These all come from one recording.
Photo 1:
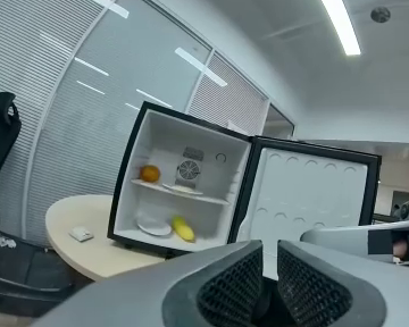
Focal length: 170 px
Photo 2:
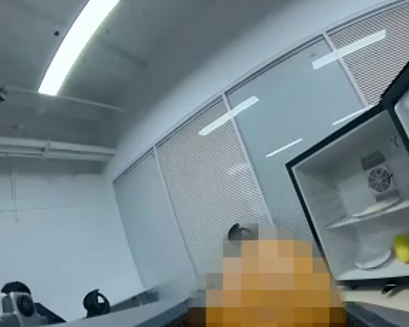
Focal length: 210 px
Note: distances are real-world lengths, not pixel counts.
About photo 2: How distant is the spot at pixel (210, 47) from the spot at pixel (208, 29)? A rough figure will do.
About 0.3 m
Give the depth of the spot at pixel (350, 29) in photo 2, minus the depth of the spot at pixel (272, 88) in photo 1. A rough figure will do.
-0.8 m
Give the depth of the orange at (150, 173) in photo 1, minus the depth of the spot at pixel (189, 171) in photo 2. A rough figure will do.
-1.7 m
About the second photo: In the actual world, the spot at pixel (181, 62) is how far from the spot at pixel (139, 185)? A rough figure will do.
About 1.6 m
